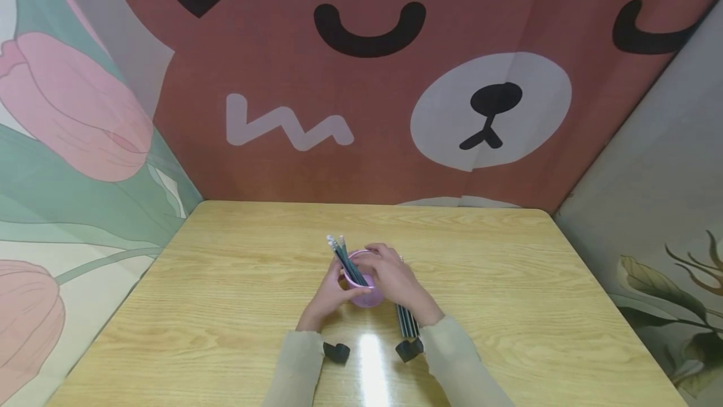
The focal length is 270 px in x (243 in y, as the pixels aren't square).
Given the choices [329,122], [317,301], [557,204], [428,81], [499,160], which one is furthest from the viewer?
[557,204]

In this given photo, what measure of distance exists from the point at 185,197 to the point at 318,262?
0.43 meters

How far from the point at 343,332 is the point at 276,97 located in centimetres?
53.5

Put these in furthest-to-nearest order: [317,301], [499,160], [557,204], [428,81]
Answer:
[557,204]
[499,160]
[428,81]
[317,301]

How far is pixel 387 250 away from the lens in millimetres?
490

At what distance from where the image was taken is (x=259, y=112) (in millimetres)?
579

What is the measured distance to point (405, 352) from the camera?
1.364 feet

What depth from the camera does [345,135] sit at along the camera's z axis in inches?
23.78

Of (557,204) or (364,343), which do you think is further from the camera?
(557,204)

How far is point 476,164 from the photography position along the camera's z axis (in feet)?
2.14

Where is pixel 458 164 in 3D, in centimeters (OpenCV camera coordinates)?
(24.3, -10.6, 65.0)

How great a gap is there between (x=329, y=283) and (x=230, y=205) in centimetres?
45.6

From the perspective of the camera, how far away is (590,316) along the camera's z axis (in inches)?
20.60

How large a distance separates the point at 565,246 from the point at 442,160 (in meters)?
0.39

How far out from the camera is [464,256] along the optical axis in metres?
0.64

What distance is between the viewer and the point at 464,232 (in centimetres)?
69.6

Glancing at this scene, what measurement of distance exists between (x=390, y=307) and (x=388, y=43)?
0.55 m

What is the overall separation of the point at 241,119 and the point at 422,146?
0.41 meters

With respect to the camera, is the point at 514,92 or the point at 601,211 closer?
the point at 514,92

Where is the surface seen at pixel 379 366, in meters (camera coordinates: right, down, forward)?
(0.034, 0.308, 0.454)

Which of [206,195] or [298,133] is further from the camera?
[206,195]

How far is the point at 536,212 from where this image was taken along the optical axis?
2.455ft

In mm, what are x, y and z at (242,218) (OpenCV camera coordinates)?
(-320, 46, 734)
